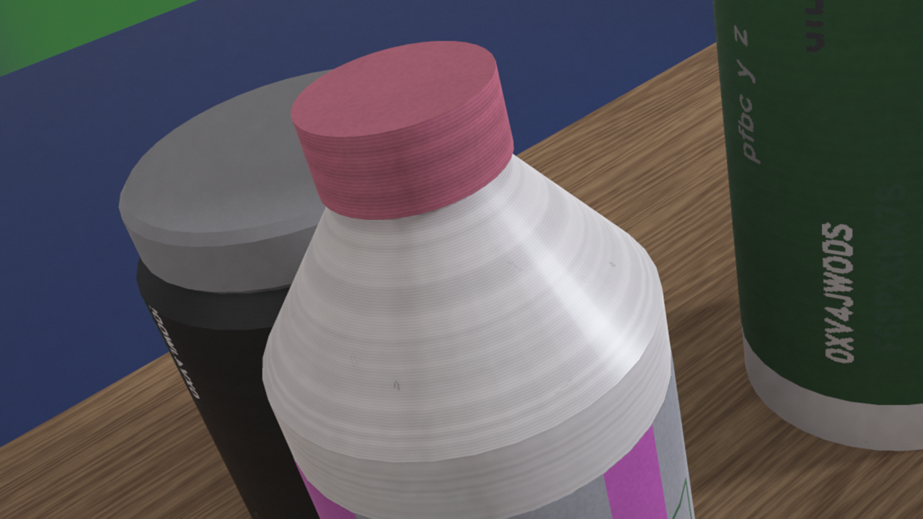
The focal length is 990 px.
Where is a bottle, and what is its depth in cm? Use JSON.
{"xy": [465, 316], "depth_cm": 13.6}
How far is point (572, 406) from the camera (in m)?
0.14
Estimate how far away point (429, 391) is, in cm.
13.6
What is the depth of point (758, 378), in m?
0.26
